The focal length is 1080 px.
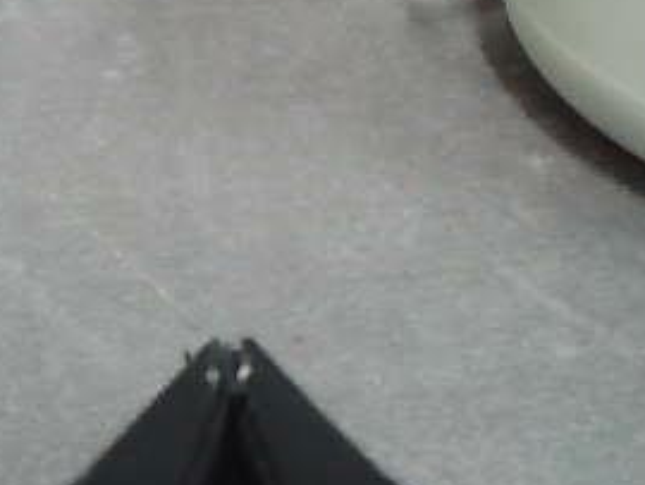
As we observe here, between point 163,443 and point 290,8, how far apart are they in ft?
1.07

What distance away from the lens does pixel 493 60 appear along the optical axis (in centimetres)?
38.7

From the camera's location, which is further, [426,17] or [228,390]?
[426,17]

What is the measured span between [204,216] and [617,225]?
0.12m

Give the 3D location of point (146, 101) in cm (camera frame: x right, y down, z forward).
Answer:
(-5.8, -4.7, 35.5)

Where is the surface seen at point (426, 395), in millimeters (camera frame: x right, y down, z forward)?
(25, 37, 268)

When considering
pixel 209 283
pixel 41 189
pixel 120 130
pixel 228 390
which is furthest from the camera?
pixel 120 130

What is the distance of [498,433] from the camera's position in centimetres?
26.1

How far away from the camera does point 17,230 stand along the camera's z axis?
11.90 inches

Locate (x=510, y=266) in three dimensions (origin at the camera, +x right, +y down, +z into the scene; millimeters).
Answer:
(51, 6, 305)

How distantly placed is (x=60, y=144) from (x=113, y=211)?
0.04 metres

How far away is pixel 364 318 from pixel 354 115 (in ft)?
0.31

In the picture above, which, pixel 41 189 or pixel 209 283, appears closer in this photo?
pixel 209 283

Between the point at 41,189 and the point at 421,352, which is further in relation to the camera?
the point at 41,189

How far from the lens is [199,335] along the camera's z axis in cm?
27.7

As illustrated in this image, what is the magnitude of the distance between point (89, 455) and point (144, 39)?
0.19 m

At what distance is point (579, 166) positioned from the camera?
34.2cm

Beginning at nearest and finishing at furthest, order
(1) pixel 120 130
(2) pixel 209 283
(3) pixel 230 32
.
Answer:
(2) pixel 209 283 → (1) pixel 120 130 → (3) pixel 230 32

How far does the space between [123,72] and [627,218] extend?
17.1 centimetres

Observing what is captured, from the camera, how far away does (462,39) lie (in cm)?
39.8

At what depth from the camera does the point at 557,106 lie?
14.46 inches

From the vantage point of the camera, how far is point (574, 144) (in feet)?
1.15

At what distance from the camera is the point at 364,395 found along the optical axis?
0.874 feet
